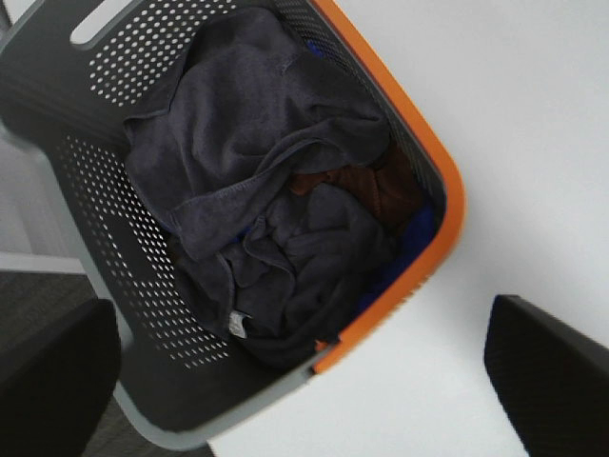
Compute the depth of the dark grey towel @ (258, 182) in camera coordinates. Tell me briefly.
371 millimetres or so.
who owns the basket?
can't tell from the photo
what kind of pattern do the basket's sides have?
they're covered in rows of small holes.
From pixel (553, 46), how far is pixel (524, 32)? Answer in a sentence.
It's about 29 millimetres.
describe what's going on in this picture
a plastic basket with some crumpled fabric in it sits against a pale surface, seen from above. most of the fabric is dark grey, with bits of brown and blue showing. two dark gripper fingers poke in at the lower left and right edges.
